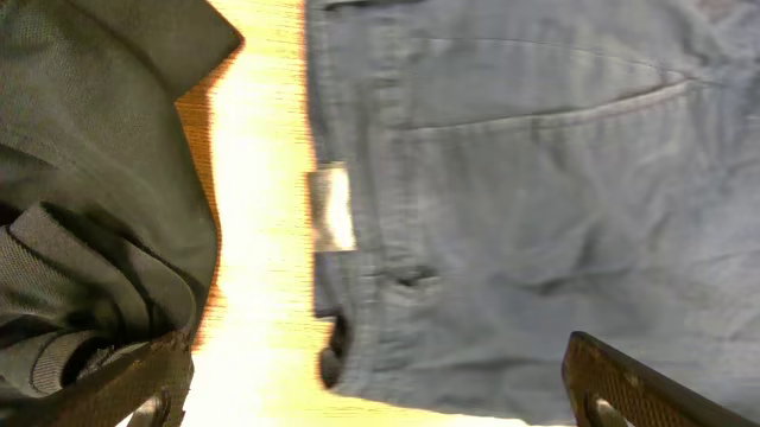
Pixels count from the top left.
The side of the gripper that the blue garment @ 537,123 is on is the right.
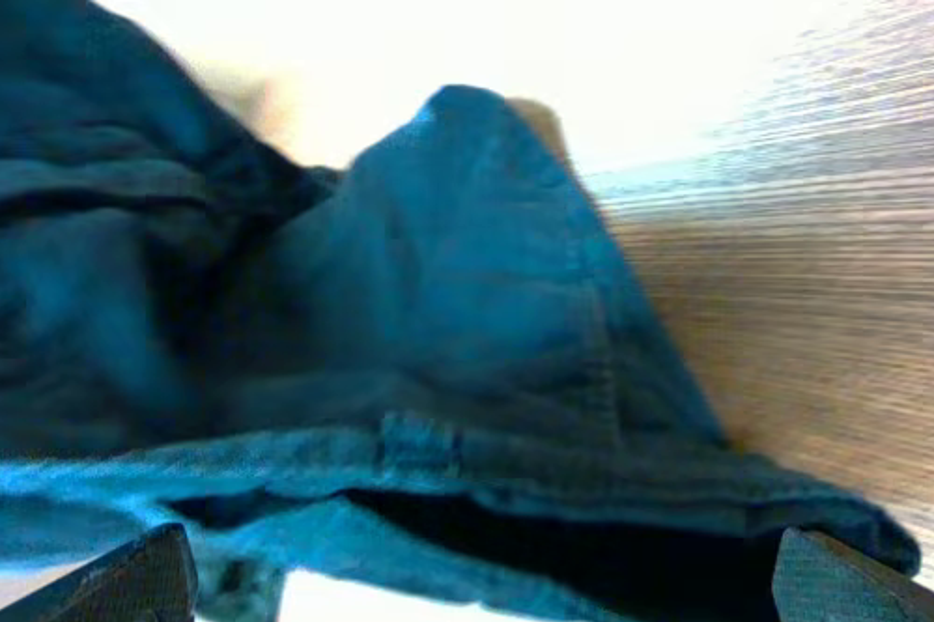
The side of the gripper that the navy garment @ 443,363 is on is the left.
